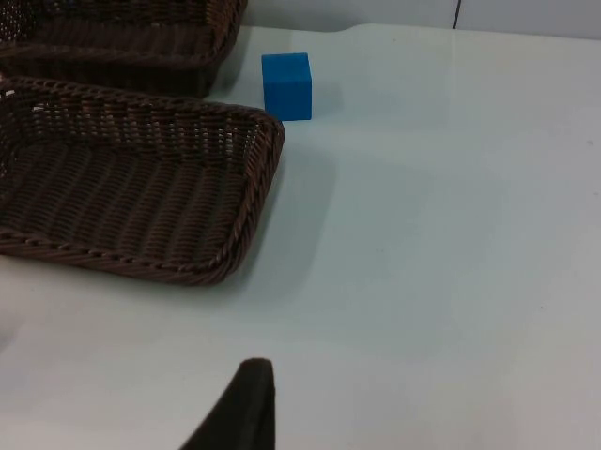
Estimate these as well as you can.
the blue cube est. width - 47mm.
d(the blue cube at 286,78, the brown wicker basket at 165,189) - 167mm.
